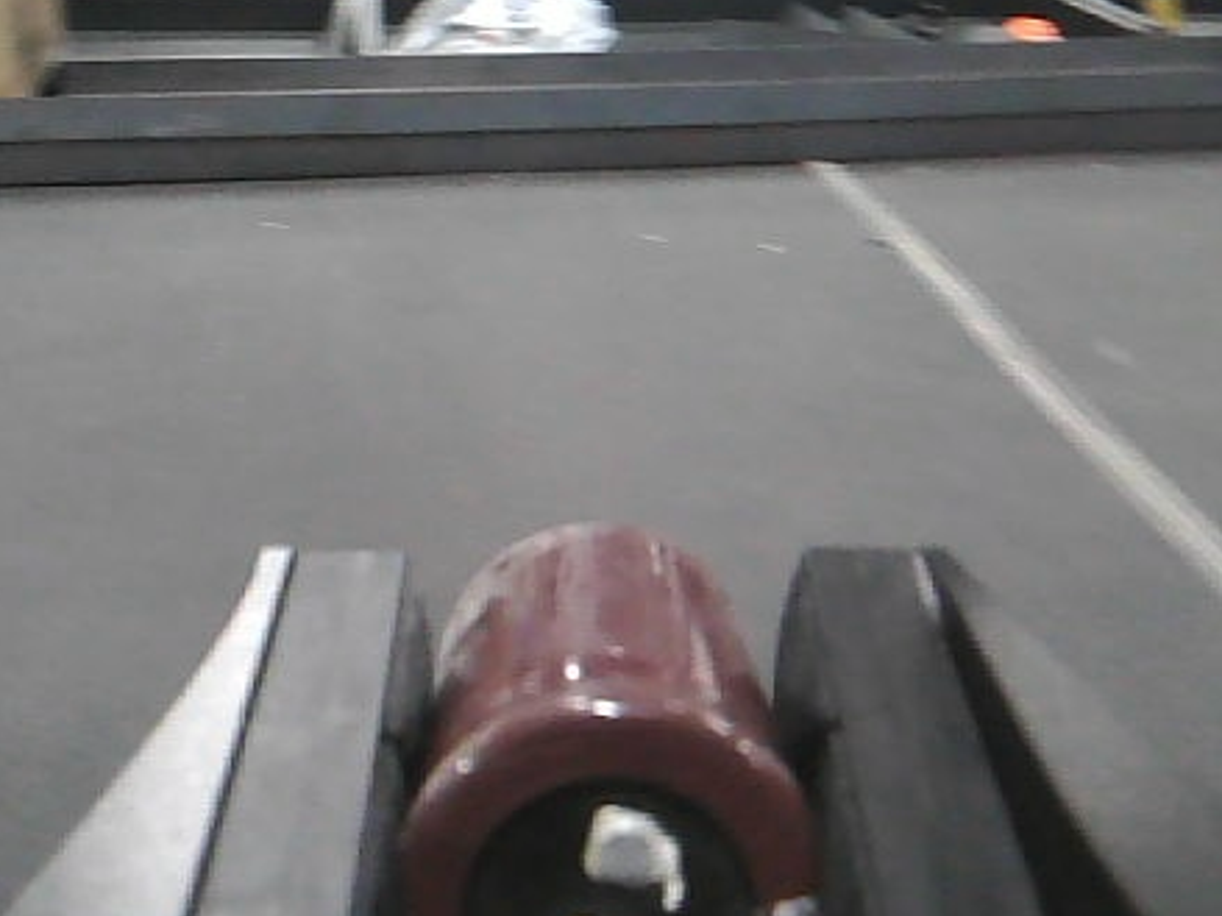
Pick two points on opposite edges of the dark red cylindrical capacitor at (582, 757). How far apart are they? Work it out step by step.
Physical size ≈ 2.3 cm
Edge pixels: (432, 757), (778, 757)
Size in the image = 778 - 432 = 346 px
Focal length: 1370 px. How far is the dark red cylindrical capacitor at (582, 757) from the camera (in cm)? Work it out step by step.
Distance from the camera = focal length × physical size / size in the image = 1370 × 2.3 / 346 = 9.1 cm
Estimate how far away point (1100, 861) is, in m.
0.075
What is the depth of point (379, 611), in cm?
10.2
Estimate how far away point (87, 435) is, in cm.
77.3
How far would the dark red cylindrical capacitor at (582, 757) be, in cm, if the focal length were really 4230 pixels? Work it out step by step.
Distance from the camera = focal length × physical size / size in the image = 4230 × 2.3 / 346 = 28.1 cm
